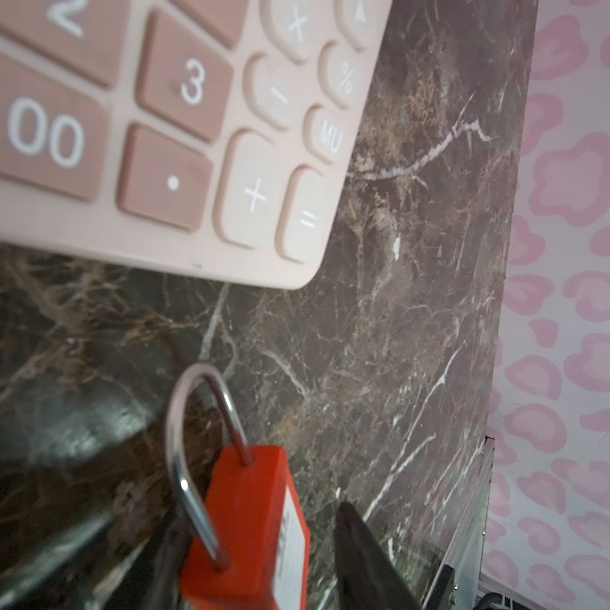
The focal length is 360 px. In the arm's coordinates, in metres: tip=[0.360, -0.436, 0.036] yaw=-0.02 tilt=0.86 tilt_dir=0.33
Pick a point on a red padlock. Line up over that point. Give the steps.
Red padlock: at (243, 531)
Where the gripper would land: (256, 525)
Gap right in the picture ≈ -0.006 m
Gap up in the picture ≈ 0.004 m
Picture right, in the arm's axes = (cos(yaw), sin(yaw)) = (cos(-0.02), sin(-0.02)) = (1.000, -0.020)
Picture up, in the arm's axes = (-sin(yaw), cos(yaw)) = (0.020, 1.000)
Move = gap right * picture right + gap up * picture up = -0.006 * (1.000, -0.020) + 0.004 * (0.020, 1.000) = (-0.006, 0.004) m
New position = tip + move = (0.360, -0.436) + (-0.006, 0.004) = (0.354, -0.432) m
Distance to move = sqrt((-0.006)^2 + 0.004^2) = 0.007 m
Lined up before the move (within 0.02 m)? 0.007 < 0.02, so yes
